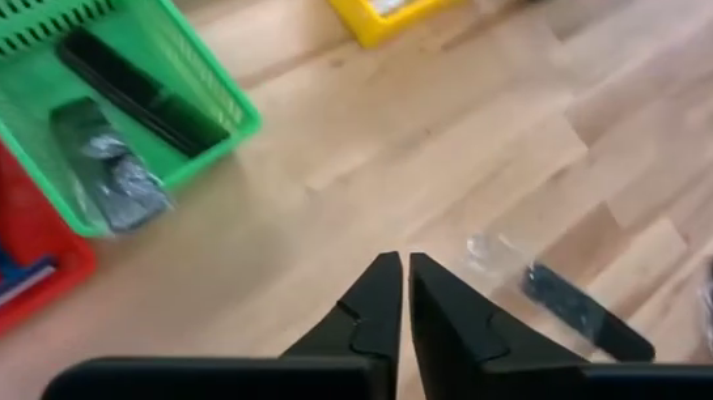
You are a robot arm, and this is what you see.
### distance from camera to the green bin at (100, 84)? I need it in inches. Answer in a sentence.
The camera is separated from the green bin at (100, 84) by 11.1 inches.

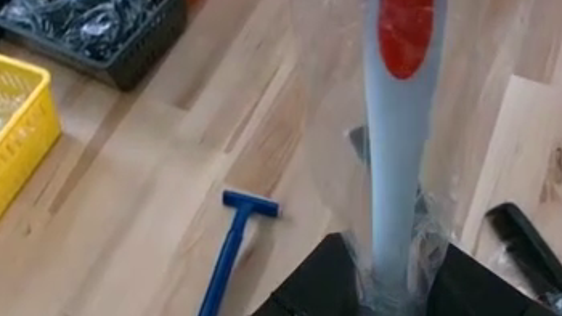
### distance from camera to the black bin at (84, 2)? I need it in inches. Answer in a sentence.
The camera is separated from the black bin at (84, 2) by 16.7 inches.

